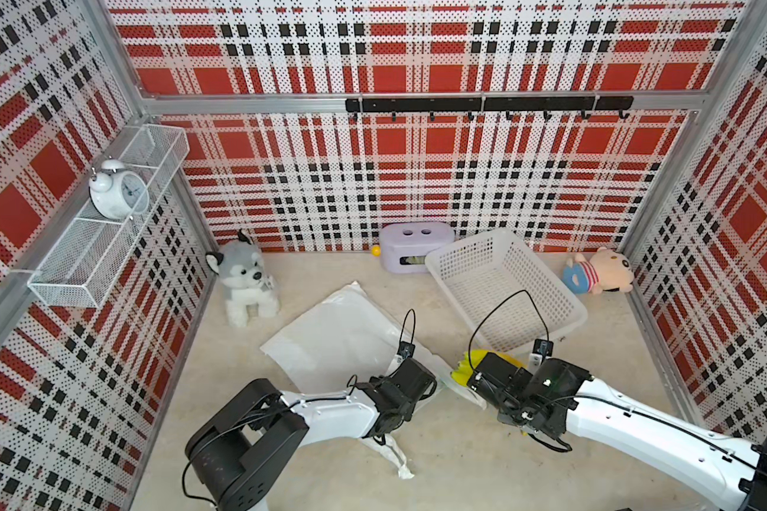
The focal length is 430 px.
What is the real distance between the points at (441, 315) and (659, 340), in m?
0.565
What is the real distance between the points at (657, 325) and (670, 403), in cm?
25.1
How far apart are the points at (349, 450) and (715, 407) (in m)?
0.789
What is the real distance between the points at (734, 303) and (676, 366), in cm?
24.9
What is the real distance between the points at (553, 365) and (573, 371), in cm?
2.4
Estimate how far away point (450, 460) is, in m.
0.874
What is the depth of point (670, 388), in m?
0.993
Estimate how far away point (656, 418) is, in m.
0.480
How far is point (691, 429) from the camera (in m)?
0.463
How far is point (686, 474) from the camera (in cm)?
45.0
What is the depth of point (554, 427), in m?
0.547
